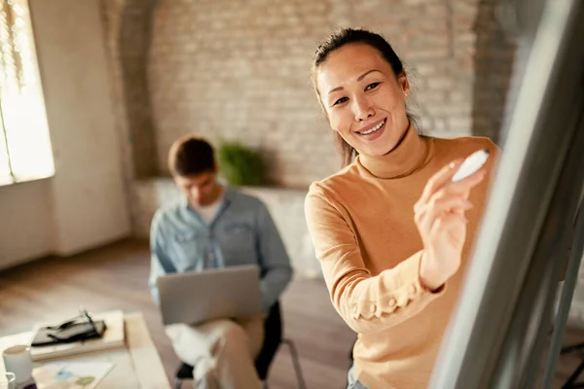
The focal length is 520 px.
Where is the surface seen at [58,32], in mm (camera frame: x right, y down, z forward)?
(-2003, -1392, 4508)

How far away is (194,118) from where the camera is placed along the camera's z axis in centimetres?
515

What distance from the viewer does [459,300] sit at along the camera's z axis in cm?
36

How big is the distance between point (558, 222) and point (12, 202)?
3.68 metres

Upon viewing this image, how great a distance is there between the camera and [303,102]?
14.4ft

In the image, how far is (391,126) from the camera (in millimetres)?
846

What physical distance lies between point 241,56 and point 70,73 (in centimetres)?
156

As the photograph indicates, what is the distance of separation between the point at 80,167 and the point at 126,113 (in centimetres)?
72

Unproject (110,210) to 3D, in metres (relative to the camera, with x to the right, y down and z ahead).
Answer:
(-1.80, 0.16, 5.21)

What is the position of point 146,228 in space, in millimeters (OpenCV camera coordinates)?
(-1485, 343, 5355)

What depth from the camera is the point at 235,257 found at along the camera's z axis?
2.18 meters

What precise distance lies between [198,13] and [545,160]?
16.2 ft

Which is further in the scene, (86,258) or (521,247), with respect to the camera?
(86,258)

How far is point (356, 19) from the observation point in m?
3.85

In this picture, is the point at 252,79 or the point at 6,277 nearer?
the point at 6,277

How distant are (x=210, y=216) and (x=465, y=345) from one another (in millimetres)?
1942

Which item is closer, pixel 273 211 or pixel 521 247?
pixel 521 247

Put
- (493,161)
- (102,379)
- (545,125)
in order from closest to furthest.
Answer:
(545,125) → (493,161) → (102,379)

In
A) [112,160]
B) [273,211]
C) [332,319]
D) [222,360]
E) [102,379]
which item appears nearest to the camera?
[102,379]

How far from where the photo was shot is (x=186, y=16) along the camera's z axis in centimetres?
495

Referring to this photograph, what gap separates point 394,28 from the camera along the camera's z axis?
367 cm

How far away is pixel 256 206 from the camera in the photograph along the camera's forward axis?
7.20 feet

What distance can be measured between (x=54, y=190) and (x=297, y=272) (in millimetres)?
2192
